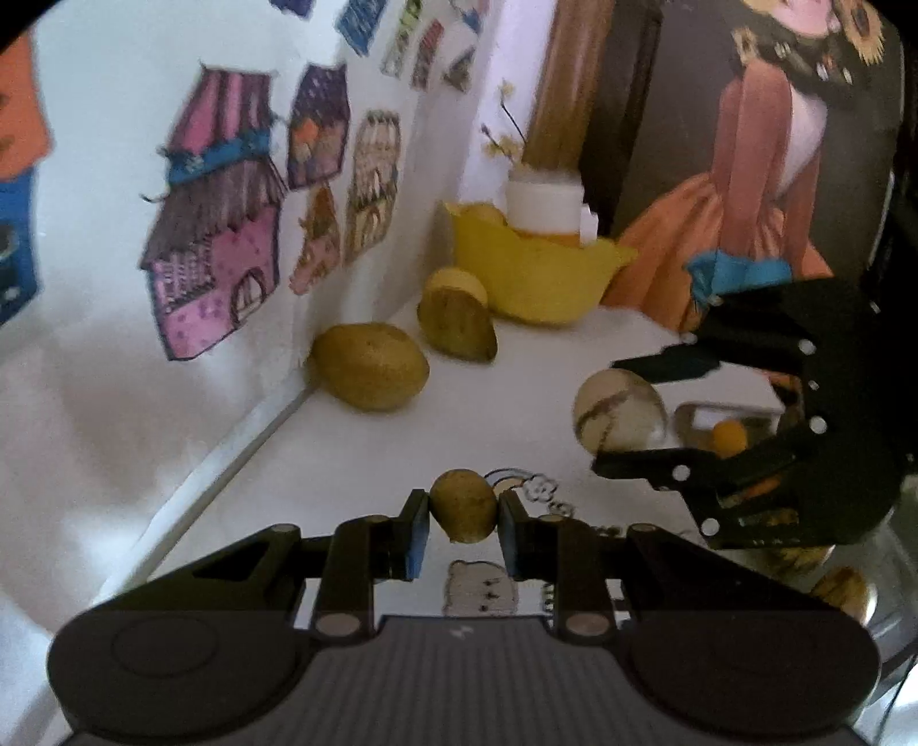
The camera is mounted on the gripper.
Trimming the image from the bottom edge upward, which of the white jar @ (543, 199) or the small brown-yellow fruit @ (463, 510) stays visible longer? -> The white jar.
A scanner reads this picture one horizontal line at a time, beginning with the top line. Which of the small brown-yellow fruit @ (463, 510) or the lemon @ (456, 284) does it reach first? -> The lemon.
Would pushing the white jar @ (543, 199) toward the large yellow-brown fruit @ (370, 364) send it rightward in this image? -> No.
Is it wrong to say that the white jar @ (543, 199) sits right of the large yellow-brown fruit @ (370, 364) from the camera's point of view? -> No.
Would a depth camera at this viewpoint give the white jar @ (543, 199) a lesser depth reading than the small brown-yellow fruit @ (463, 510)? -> No.
